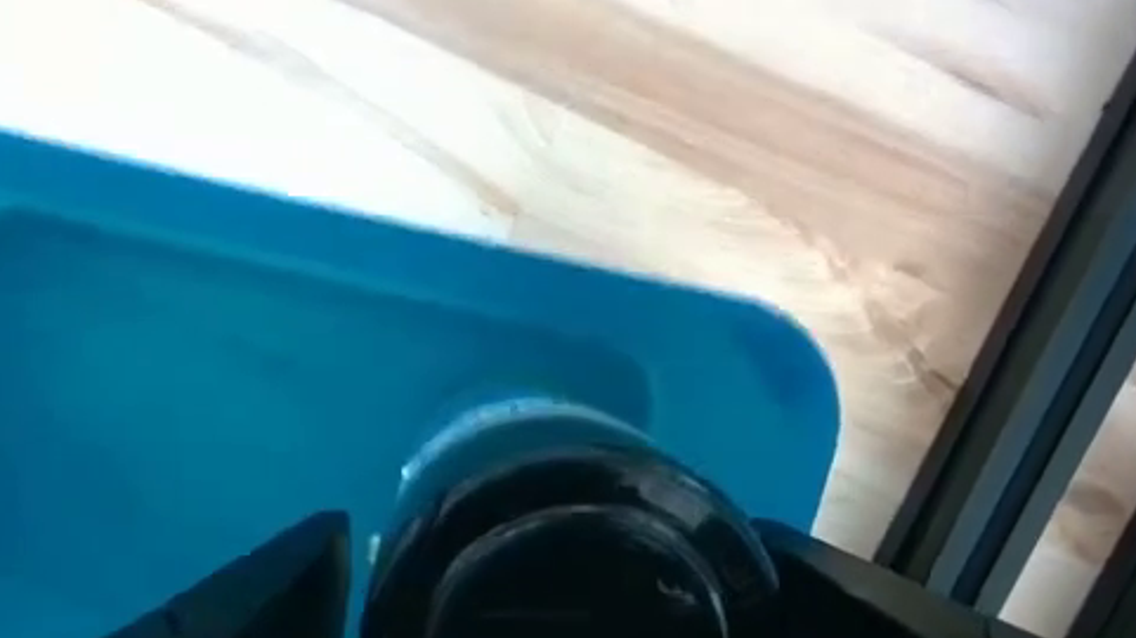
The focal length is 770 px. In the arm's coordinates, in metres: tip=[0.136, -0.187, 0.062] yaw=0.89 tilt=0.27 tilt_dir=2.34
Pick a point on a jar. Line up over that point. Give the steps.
Jar: at (563, 627)
Spot straight below the gripper: (553, 549)
Gap right in the image ≈ -0.002 m
Gap up in the image ≈ 0.000 m
Image right, in the arm's axes = (cos(yaw), sin(yaw)) = (cos(0.89), sin(0.89)) = (0.629, 0.777)
Image up, in the arm's axes = (-sin(yaw), cos(yaw)) = (-0.777, 0.629)
Move = gap right × image right + gap up × image up = -0.002 × (0.629, 0.777) + 0.000 × (-0.777, 0.629) = (-0.001, -0.002) m
Goal = tip + move = (0.136, -0.187) + (-0.001, -0.002) = (0.135, -0.189) m
Length of the move = √((-0.001)² + (-0.002)²) = 0.002 m
Lined up before the move (within 0.02 m)? 0.002 < 0.02, so yes
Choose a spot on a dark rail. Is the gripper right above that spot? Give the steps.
Dark rail: at (1068, 343)
Spot straight below the gripper: (553, 549)
Gap right in the image ≈ 0.120 m
Gap up in the image ≈ 0.029 m
Image right, in the arm's axes = (cos(yaw), sin(yaw)) = (cos(0.89), sin(0.89)) = (0.629, 0.777)
Image up, in the arm's axes = (-sin(yaw), cos(yaw)) = (-0.777, 0.629)
Move = gap right × image right + gap up × image up = 0.120 × (0.629, 0.777) + 0.029 × (-0.777, 0.629) = (0.053, 0.111) m
Goal = tip + move = (0.136, -0.187) + (0.053, 0.111) = (0.189, -0.076) m
Length of the move = √(0.053² + 0.111²) = 0.123 m
Lined up (within 0.02 m)? 0.123 ≥ 0.02, so no
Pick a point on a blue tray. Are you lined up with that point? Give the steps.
Blue tray: at (147, 365)
Spot straight below the gripper: (553, 549)
Gap right in the image ≈ -0.086 m
Gap up in the image ≈ 0.025 m
Image right, in the arm's axes = (cos(yaw), sin(yaw)) = (cos(0.89), sin(0.89)) = (0.629, 0.777)
Image up, in the arm's axes = (-sin(yaw), cos(yaw)) = (-0.777, 0.629)
Move = gap right × image right + gap up × image up = -0.086 × (0.629, 0.777) + 0.025 × (-0.777, 0.629) = (-0.074, -0.051) m
Goal = tip + move = (0.136, -0.187) + (-0.074, -0.051) = (0.062, -0.238) m
Length of the move = √((-0.074)² + (-0.051)²) = 0.090 m
Lined up (within 0.02 m)? 0.090 ≥ 0.02, so no
